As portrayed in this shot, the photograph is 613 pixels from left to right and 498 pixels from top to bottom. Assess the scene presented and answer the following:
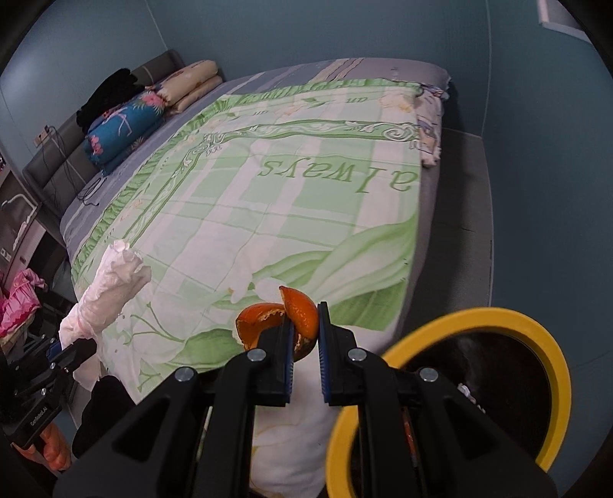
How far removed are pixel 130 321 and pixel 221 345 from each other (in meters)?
0.245

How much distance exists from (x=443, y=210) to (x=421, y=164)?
0.594m

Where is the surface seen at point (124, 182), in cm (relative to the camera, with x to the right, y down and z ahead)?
(-90.6, -33.0, 87.9)

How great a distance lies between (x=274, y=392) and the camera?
0.214 ft

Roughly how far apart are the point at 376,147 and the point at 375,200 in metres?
0.158

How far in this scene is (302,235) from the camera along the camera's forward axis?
14.88 inches

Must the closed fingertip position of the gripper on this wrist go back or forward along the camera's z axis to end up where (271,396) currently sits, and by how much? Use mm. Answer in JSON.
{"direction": "back", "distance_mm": 64}

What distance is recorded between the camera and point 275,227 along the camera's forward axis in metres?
0.405

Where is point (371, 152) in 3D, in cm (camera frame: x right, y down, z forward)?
(13.6, -20.3, 45.3)

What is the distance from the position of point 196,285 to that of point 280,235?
17.1 cm

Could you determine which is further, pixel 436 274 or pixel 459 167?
pixel 459 167

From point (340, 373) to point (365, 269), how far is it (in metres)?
0.256

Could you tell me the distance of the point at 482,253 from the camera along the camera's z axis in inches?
28.80

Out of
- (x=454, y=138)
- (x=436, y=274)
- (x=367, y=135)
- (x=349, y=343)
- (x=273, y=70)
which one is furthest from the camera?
(x=273, y=70)

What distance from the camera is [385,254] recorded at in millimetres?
328

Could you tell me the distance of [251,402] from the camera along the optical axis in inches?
2.41

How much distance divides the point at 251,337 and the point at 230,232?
13.05 inches

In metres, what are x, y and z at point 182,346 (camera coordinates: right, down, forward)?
(-0.193, 0.152, 0.309)

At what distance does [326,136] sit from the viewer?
52.4 centimetres

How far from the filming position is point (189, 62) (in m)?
1.554

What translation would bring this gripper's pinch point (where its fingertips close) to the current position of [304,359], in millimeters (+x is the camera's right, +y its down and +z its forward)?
(-3, 98, 134)

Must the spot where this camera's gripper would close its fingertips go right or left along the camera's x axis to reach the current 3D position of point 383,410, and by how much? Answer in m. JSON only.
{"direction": "right", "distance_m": 0.021}

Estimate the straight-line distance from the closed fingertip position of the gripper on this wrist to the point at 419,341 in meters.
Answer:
0.124

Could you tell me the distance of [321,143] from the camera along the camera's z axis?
0.510 m

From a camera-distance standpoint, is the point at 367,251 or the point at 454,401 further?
the point at 367,251

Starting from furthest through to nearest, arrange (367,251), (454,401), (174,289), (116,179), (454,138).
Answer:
(454,138) → (116,179) → (174,289) → (367,251) → (454,401)
